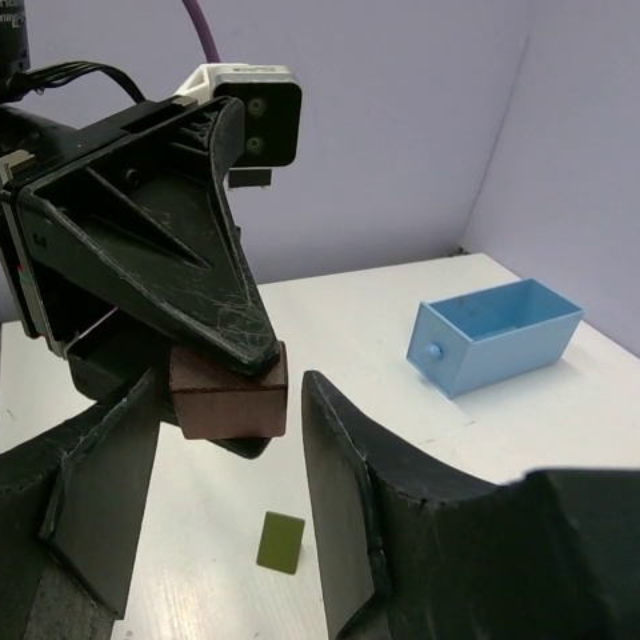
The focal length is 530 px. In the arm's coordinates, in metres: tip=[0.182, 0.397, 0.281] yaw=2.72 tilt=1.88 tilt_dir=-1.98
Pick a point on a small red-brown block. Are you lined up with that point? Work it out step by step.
Small red-brown block: pixel (220, 406)
Going straight down, the gripper lands at: (228, 383)
Offset right in the image ≈ -0.001 m
Offset up in the image ≈ -0.012 m
Image right, in the arm's axes = (cos(yaw), sin(yaw)) = (cos(2.72), sin(2.72)) = (-0.912, 0.409)
Image up, in the arm's axes = (-sin(yaw), cos(yaw)) = (-0.409, -0.912)
Move = offset right × image right + offset up × image up = -0.001 × (-0.912, 0.409) + (-0.012) × (-0.409, -0.912) = (0.006, 0.011) m
Target = tip + move = (0.182, 0.397) + (0.006, 0.011) = (0.188, 0.408) m
Length of the move = √(0.006² + 0.011²) = 0.013 m
Lined up (within 0.02 m)? 0.013 < 0.02, so yes
